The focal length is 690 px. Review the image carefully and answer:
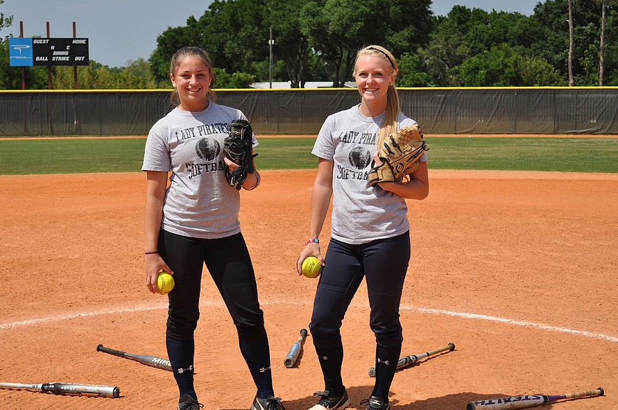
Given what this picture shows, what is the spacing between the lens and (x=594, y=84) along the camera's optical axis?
47.5 metres

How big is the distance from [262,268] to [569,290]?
10.2 feet

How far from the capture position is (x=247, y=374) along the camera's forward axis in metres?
4.55

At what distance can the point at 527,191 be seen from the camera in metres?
13.0

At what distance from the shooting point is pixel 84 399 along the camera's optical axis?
4063 mm

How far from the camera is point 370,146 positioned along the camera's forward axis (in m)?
3.62

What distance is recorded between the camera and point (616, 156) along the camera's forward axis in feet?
66.2

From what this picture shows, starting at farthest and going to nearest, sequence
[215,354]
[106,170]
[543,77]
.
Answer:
1. [543,77]
2. [106,170]
3. [215,354]

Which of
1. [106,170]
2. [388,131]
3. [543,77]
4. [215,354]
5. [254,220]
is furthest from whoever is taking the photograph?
[543,77]

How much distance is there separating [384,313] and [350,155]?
850 millimetres

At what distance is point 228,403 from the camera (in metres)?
4.07

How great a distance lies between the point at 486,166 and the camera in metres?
18.0

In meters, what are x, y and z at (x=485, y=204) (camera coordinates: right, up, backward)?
(2.90, 0.01, -11.48)

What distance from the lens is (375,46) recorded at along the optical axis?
12.2ft

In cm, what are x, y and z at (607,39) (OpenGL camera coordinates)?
(2041, 1134, -4813)

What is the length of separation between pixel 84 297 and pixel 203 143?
11.2ft

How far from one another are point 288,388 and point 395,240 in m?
1.35

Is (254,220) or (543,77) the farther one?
(543,77)

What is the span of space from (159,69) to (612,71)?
43.2 meters

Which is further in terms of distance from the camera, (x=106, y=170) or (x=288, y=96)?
(x=288, y=96)

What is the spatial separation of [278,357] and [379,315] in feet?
4.78

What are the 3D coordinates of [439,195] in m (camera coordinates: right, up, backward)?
(2.34, 0.16, -12.50)

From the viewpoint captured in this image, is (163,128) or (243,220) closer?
(163,128)
